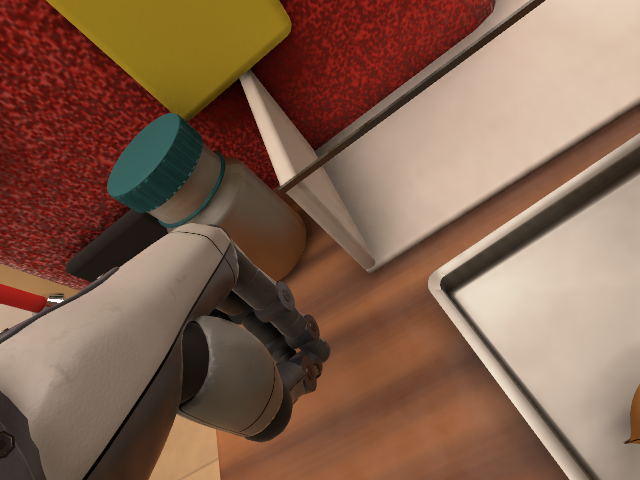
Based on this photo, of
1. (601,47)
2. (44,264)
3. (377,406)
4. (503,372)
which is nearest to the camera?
(503,372)

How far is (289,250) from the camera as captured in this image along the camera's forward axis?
1.028 ft

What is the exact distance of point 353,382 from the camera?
0.809 ft

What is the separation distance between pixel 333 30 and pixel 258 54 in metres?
0.079

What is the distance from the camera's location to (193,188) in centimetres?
24.1

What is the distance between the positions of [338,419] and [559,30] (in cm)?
37.4

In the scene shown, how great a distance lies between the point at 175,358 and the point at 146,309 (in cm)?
1.4

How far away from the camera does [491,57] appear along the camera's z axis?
1.039 ft

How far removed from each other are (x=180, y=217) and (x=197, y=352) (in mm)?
184

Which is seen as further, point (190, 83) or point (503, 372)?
point (190, 83)

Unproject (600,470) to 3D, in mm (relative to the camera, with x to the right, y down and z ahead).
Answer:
(135, 111, 160)

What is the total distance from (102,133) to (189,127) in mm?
123

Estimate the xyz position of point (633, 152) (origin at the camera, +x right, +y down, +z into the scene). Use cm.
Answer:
(18.7, -5.2, 19.8)

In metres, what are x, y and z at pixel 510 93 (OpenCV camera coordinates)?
(0.165, -0.127, 0.286)

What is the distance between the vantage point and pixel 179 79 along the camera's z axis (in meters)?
0.272

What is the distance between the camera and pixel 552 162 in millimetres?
247

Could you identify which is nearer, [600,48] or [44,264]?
[600,48]

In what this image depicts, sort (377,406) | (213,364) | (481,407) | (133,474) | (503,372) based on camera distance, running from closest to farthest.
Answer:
(133,474) < (213,364) < (503,372) < (481,407) < (377,406)

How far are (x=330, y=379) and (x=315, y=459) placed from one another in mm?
54

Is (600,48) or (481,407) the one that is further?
(600,48)

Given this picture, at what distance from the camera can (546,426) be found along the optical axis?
0.160 metres

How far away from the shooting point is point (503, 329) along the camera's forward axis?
0.684 ft

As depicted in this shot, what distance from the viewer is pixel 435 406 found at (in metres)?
0.212
